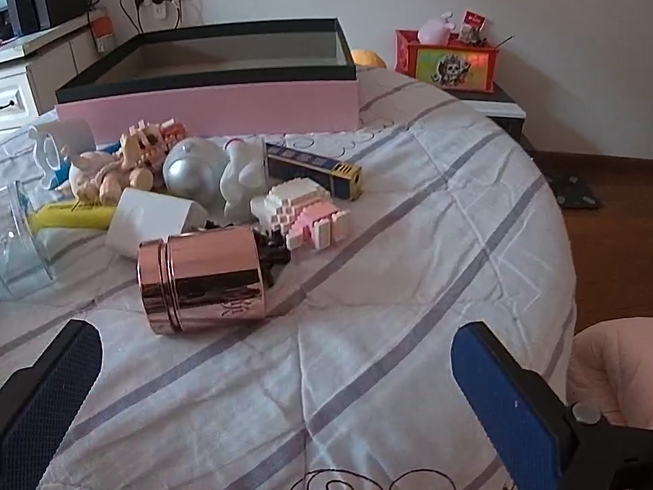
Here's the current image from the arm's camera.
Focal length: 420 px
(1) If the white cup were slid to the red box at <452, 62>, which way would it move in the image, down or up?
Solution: up
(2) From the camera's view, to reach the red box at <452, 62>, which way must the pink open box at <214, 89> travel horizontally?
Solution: right
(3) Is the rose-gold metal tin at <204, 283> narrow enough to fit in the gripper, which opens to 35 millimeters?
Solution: no
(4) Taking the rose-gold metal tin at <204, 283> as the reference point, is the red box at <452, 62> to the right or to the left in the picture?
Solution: right
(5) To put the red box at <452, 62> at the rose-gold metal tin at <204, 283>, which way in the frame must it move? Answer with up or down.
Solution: down
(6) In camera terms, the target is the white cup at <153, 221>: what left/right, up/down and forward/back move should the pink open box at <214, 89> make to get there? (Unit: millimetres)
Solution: left: 16, down: 104, back: 112
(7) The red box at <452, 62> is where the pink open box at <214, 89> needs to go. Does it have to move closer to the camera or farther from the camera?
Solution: farther
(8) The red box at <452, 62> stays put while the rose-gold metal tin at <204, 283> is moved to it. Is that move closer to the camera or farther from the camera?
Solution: farther
